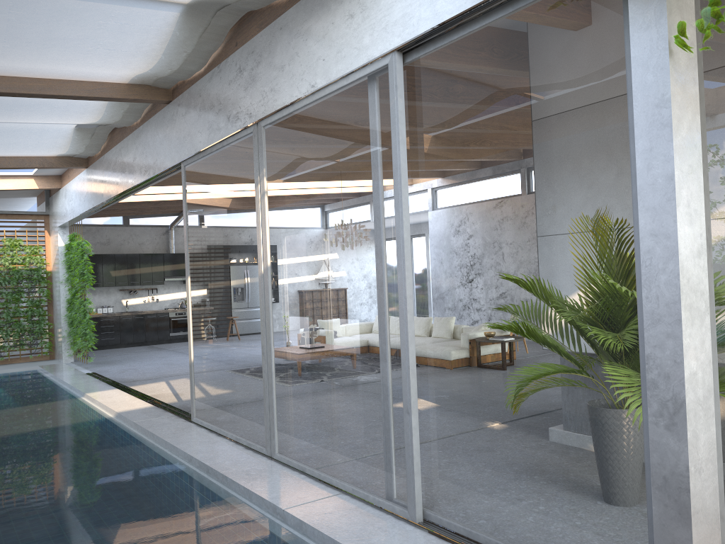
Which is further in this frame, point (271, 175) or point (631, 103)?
point (271, 175)

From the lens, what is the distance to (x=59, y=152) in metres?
9.45

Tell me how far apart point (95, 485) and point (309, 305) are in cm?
216

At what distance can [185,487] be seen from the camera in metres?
4.64

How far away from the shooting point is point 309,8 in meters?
4.39

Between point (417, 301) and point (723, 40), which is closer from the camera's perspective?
point (723, 40)

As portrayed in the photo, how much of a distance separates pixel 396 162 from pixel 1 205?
39.2ft

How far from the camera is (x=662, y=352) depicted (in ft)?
7.76

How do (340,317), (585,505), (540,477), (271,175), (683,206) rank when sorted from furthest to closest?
(271,175), (340,317), (540,477), (585,505), (683,206)

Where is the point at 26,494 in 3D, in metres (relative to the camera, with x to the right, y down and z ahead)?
(-2.48, 1.64, 4.63)

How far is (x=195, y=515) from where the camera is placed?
4070 mm

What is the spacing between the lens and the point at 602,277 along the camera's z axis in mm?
2668

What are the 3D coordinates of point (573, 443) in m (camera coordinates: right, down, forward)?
(0.94, 0.77, 2.82)

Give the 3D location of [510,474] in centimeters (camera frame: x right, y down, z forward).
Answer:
(74, 101, 312)

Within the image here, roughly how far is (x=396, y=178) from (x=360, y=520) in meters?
2.02

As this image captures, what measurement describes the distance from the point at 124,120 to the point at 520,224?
632 cm

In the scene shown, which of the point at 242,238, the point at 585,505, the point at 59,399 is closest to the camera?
the point at 585,505

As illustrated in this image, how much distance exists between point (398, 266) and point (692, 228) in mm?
1665

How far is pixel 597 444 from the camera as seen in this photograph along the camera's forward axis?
2711 millimetres

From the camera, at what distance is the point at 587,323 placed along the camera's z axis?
274 cm

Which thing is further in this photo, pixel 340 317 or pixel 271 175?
pixel 271 175

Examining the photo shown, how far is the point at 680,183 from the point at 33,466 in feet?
17.8

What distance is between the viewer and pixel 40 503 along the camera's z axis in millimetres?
4430
